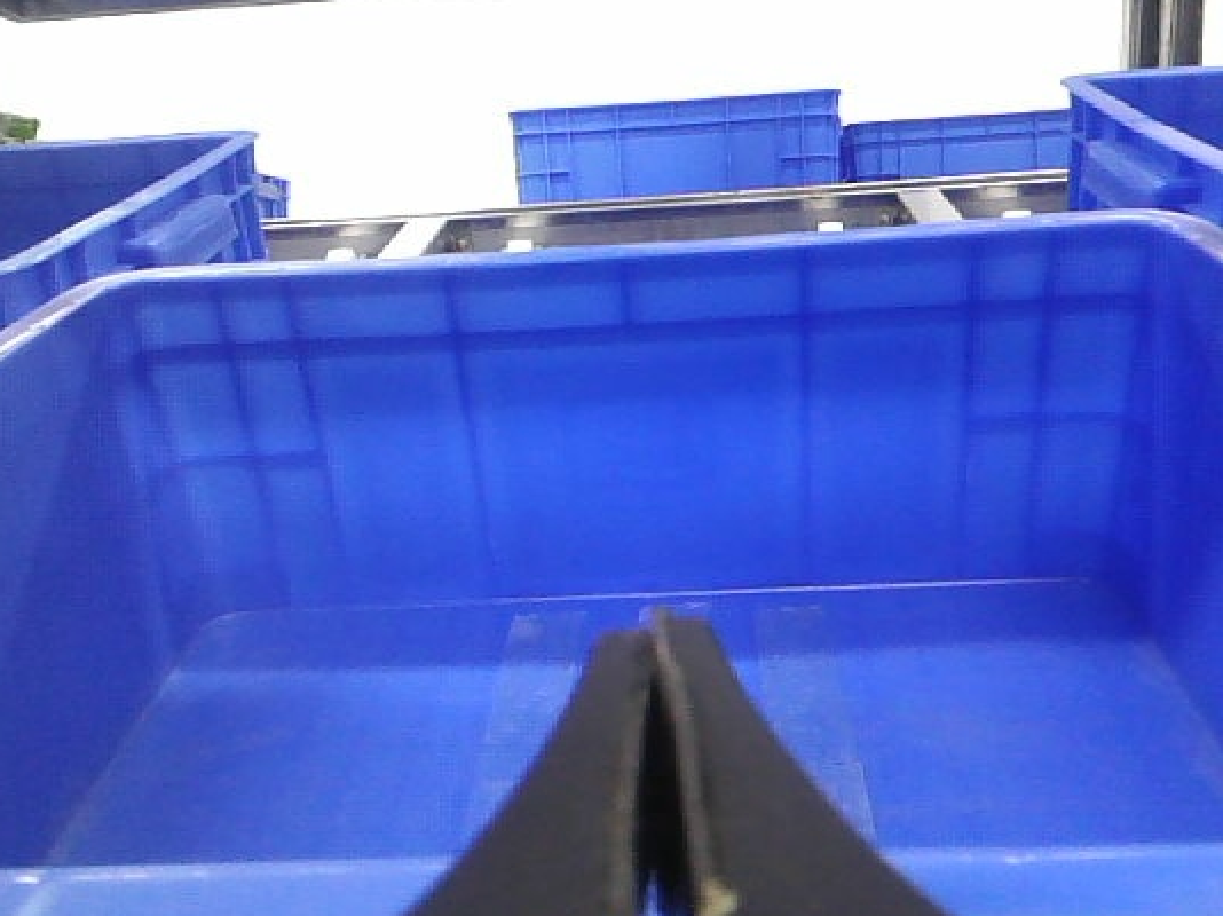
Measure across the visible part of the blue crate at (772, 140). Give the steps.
Real span: about 38.3 cm
Edge pixels: (516, 157), (839, 135)
Span in pixels = sqrt((839 - 516)^2 + (157 - 135)^2) = 324 px
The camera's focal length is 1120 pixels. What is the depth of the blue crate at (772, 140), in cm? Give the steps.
Distance from the camera = focal length * real span / span in pixels = 1120 * 38.3 / 324 = 132.4 cm
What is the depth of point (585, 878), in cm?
7.2
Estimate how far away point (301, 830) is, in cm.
37.8
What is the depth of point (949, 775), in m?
0.38
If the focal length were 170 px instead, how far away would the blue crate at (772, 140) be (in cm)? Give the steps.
Distance from the camera = focal length * real span / span in pixels = 170 * 38.3 / 324 = 20.1 cm
